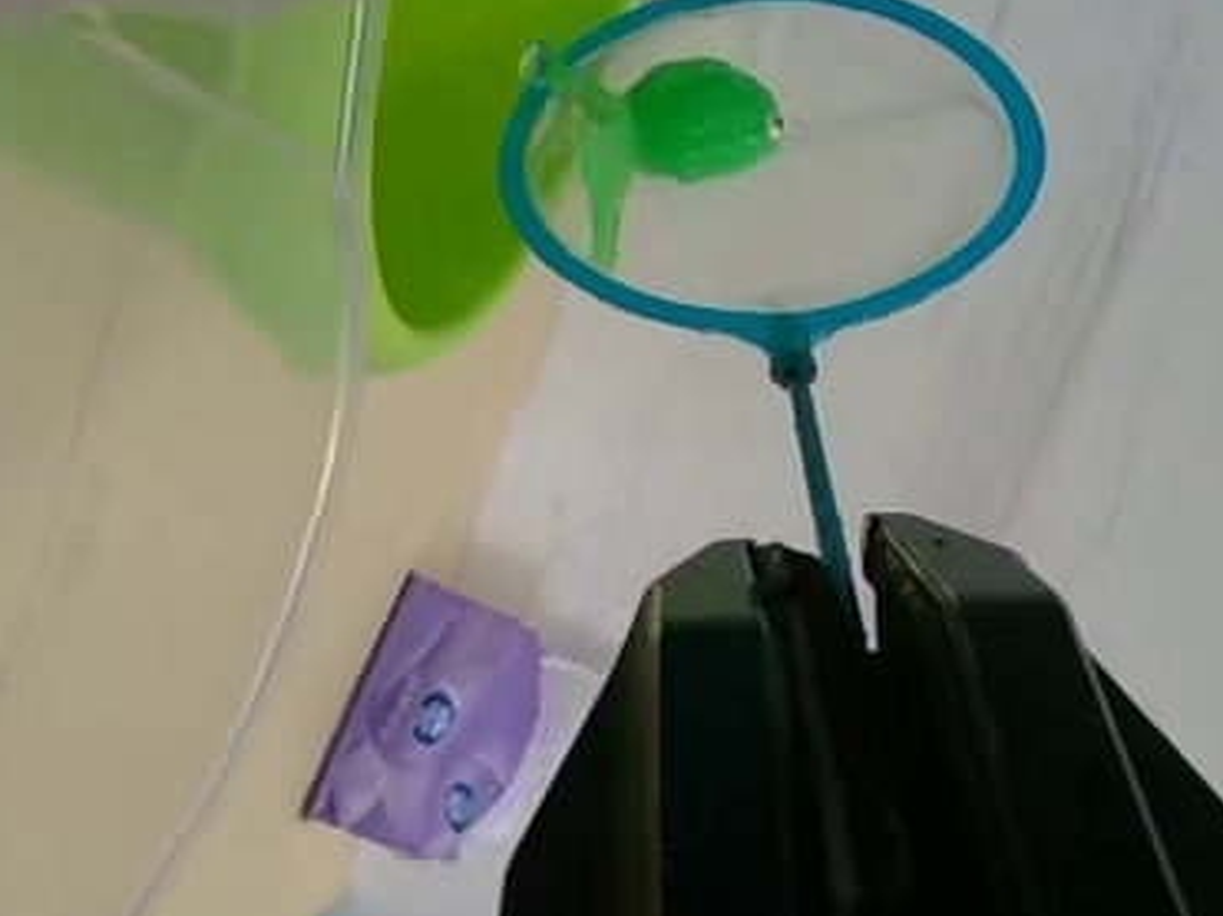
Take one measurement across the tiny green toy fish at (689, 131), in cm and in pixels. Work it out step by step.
Actual span: about 2.9 cm
Endpoints: (581, 160), (776, 109)
Apparent span = sqrt((776 - 581)^2 + (160 - 109)^2) = 202 px
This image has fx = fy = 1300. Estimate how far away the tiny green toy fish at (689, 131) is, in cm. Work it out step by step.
Depth = focal length * actual span / apparent span = 1300 * 2.9 / 202 = 18.7 cm
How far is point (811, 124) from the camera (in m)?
0.189
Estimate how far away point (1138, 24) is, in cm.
59.2
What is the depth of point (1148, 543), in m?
0.618
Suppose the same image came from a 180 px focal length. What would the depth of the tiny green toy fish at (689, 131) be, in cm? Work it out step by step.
Depth = focal length * actual span / apparent span = 180 * 2.9 / 202 = 2.6 cm
